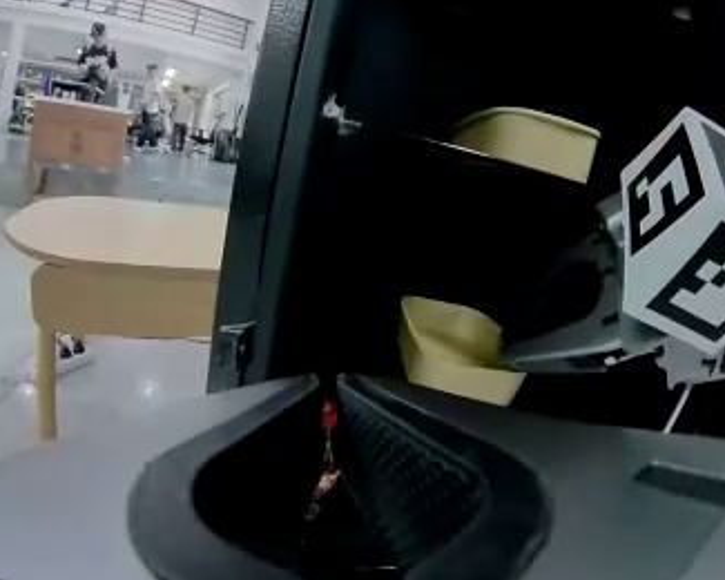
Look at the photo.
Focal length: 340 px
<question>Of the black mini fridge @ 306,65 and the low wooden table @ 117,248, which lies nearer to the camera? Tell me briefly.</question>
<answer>That would be the black mini fridge.</answer>
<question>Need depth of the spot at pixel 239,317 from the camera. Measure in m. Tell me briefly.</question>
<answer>Somewhere near 0.169 m.</answer>
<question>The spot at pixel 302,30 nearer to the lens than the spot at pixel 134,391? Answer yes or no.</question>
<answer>yes</answer>
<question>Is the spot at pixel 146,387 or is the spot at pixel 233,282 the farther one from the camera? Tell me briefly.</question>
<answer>That's the spot at pixel 146,387.</answer>
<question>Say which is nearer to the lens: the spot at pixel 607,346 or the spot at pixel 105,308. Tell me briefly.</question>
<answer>The spot at pixel 607,346.</answer>
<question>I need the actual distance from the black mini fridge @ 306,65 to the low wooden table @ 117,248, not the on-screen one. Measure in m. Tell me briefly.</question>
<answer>0.493 m</answer>
